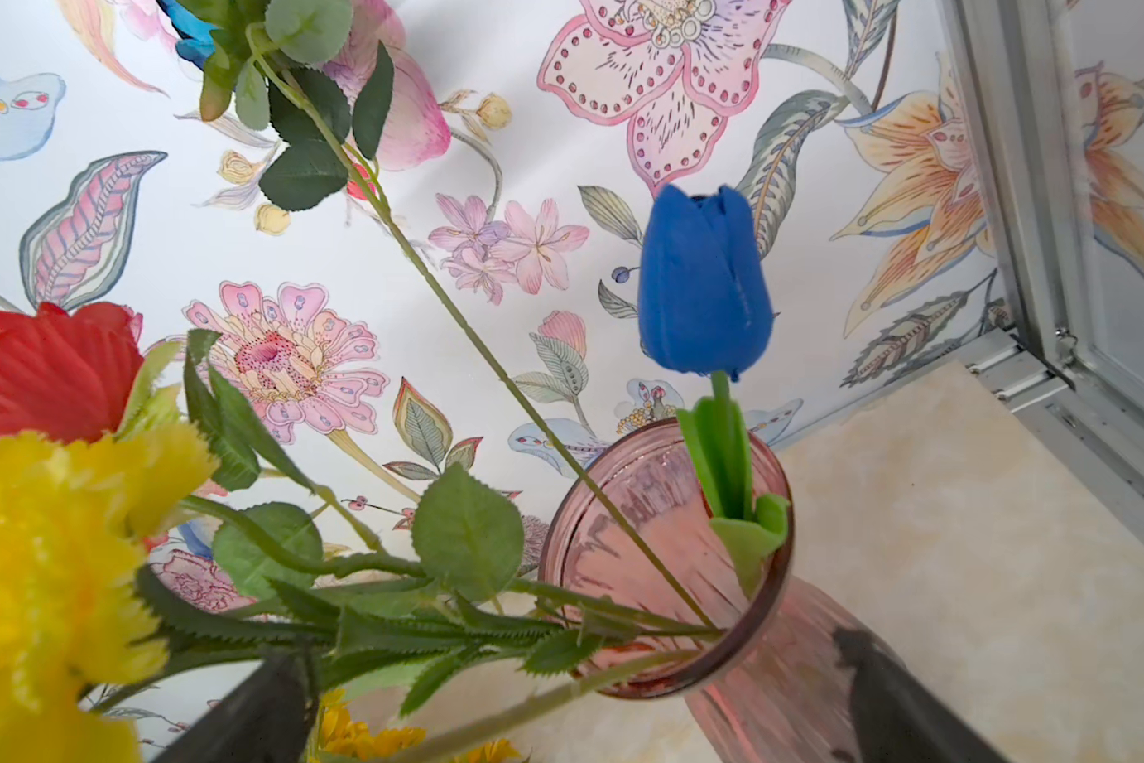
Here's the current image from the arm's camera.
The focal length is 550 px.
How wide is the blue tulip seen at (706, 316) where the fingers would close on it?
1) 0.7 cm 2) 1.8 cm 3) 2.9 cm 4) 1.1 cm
3)
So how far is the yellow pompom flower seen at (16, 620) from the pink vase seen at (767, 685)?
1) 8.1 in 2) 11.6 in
1)
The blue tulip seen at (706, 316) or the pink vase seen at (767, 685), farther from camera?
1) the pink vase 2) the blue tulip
1)
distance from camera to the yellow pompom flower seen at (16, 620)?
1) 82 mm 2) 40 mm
1)
